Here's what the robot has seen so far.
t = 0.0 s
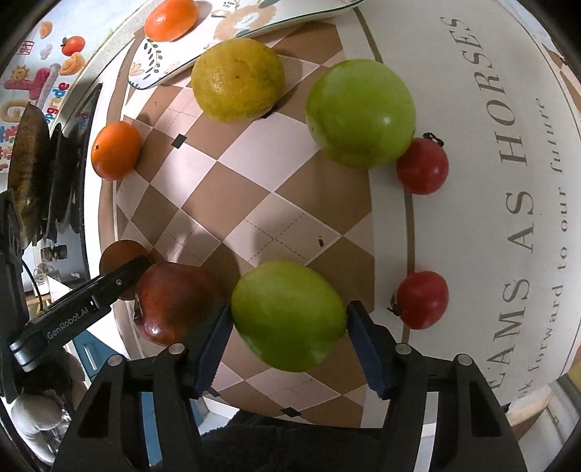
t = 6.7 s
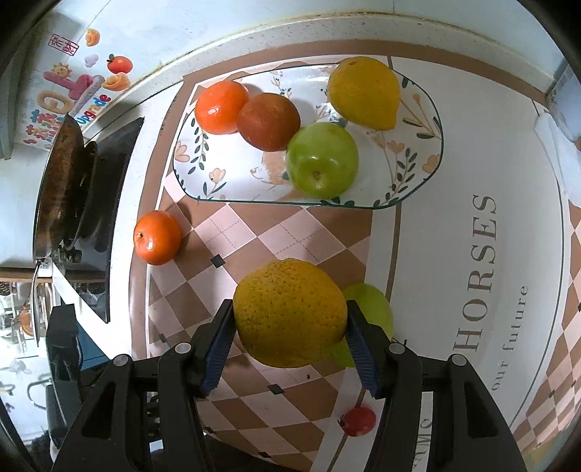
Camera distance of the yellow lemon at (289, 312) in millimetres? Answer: 88 mm
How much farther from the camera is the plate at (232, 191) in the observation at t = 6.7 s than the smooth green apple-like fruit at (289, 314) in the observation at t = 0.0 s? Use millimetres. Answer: 110 mm
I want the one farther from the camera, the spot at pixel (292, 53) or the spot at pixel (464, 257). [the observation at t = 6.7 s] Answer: The spot at pixel (292, 53)
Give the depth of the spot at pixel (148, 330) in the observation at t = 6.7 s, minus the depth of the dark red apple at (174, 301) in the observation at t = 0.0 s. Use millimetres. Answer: 147 mm
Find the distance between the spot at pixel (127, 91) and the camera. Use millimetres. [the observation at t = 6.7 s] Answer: 299 mm
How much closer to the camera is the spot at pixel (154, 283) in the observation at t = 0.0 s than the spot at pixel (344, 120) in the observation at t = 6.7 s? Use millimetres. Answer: 68 mm
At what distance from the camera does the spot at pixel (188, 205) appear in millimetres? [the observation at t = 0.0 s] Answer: 164 mm
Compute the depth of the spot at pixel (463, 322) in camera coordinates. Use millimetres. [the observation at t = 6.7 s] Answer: 144 mm
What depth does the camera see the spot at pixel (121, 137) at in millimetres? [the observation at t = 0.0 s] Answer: 146 mm
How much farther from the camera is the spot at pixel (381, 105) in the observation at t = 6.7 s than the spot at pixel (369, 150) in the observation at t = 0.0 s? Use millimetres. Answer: 55 mm
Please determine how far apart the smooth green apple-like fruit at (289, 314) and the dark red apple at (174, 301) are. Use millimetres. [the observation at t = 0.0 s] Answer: 70 mm
